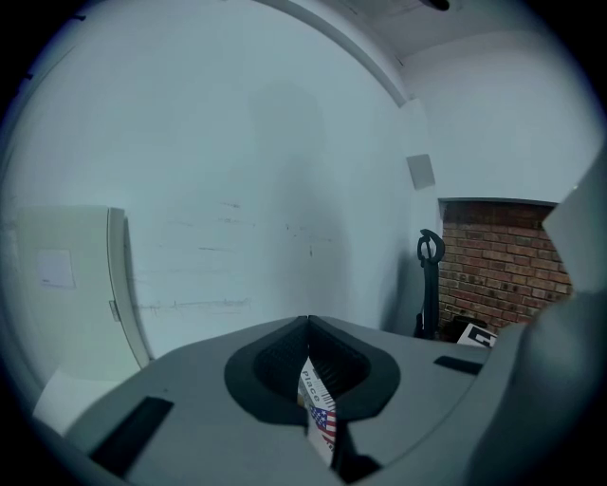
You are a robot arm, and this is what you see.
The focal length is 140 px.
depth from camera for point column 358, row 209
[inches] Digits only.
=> 19.2
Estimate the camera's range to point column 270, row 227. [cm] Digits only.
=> 31.7
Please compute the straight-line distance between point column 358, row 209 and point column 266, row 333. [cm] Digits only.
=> 49.4
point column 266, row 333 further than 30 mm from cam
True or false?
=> True.
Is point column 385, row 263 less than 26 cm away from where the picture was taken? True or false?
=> False.
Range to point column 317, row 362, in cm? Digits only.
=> 9.0
